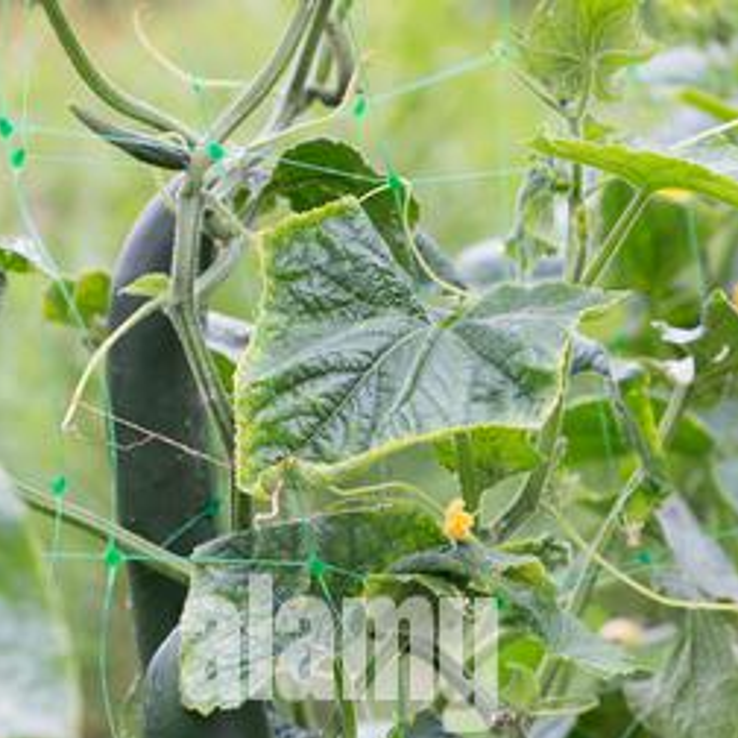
the depth at the green leaf seen at (385, 352), in m? Tell me briefly.
The camera is 1.31 m from the green leaf seen at (385, 352).

Tell me how far it is between the wilted leaf seen at (282, 598) and the spot at (347, 396). [m] Tell me briefly.
The distance is about 0.11 m.

Would you say the spot at (707, 613) or the spot at (347, 396) is farther from the camera? Tell me briefly.
Probably the spot at (707, 613).

Could you work out the distance between the spot at (297, 367) and the green leaf seen at (385, 352), in m? Tell me briefly.
Approximately 0.04 m.

Find the depth of the wilted leaf seen at (282, 598). [m] Tell me briefly.
1.37 m or so.

